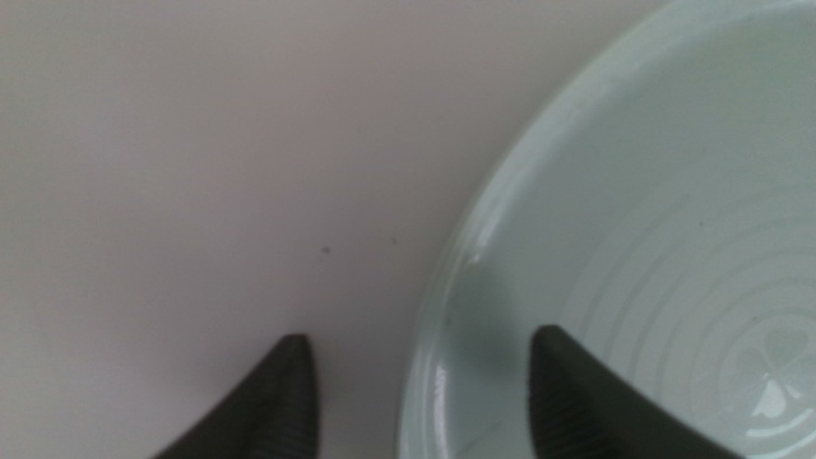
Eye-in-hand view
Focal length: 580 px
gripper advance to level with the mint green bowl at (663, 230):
19 millimeters
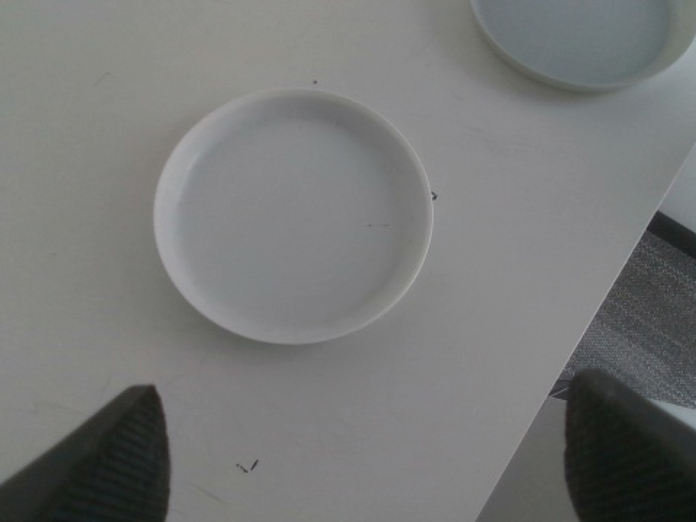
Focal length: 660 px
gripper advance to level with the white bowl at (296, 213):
312 millimeters
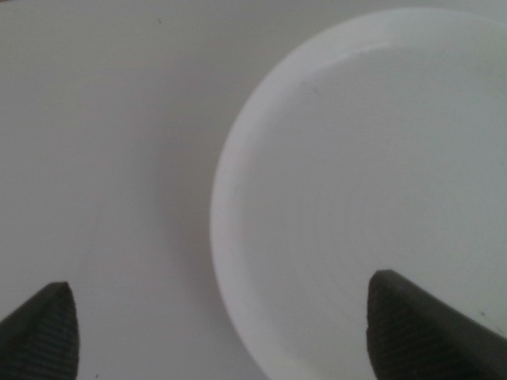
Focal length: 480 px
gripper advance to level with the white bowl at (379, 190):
113 millimeters
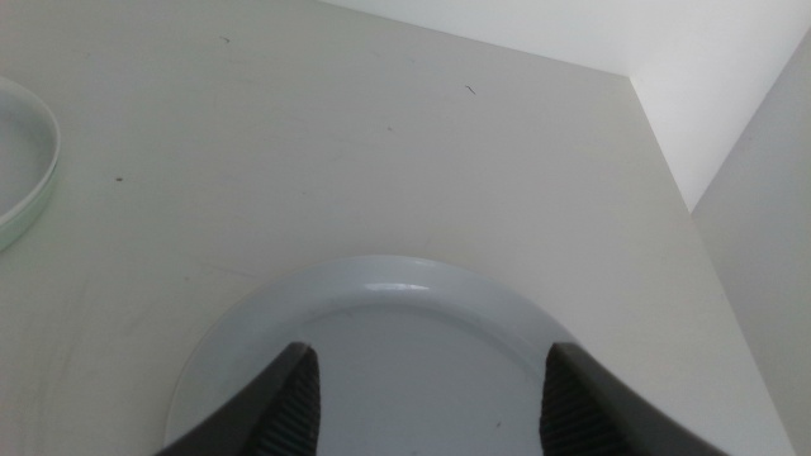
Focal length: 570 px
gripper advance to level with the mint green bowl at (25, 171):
210 millimeters
